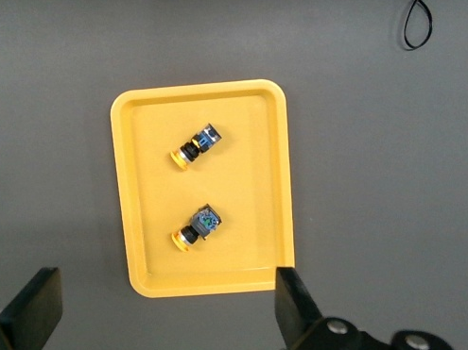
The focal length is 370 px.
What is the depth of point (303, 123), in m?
0.577
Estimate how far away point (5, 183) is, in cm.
60.9
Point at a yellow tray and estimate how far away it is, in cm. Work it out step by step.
Position in the image: (240, 177)
Endpoints: (196, 85), (212, 294)
Size in pixels = sqrt((212 - 196)^2 + (294 - 85)^2) = 210 px
Physical size ≈ 33.4 cm
Depth = focal length * physical size / size in pixels = 370 * 33.4 / 210 = 58.8 cm
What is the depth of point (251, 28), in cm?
56.2
